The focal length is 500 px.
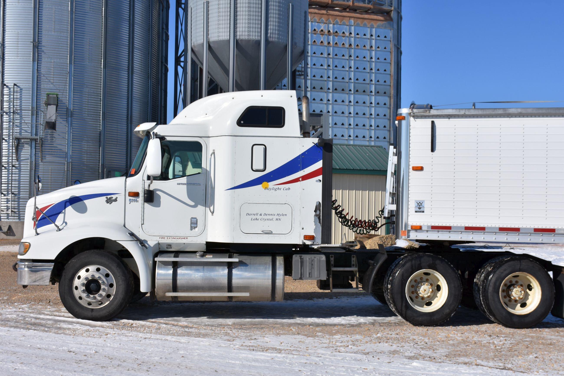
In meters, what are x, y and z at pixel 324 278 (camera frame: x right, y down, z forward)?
(0.70, 1.48, 8.27)

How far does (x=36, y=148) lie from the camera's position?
64.9 feet

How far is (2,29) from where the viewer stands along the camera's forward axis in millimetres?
19766

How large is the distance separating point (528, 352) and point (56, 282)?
7273mm

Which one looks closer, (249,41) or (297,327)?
(297,327)

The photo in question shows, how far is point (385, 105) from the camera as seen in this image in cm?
2830

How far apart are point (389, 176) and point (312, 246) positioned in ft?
5.81

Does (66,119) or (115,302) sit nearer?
(115,302)

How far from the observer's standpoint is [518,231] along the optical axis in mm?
7828

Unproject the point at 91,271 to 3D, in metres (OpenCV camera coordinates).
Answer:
(-2.96, 1.30, 7.83)

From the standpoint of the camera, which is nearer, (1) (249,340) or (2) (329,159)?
(1) (249,340)

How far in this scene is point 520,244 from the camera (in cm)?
812

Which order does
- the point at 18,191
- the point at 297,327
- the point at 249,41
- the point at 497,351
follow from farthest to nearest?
the point at 18,191, the point at 249,41, the point at 297,327, the point at 497,351

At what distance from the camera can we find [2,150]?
2000cm

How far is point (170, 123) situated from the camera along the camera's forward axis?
8.52 m

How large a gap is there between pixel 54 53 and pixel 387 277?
1710 cm

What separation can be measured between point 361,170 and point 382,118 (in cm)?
947

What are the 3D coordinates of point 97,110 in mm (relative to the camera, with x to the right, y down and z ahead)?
(-7498, -3135, 20469)

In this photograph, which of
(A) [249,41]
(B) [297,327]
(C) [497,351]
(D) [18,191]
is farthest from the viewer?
(D) [18,191]

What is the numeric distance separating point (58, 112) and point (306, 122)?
1495cm

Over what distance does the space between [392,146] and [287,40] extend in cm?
959

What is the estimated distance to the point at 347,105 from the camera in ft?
90.5

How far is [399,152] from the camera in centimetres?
817
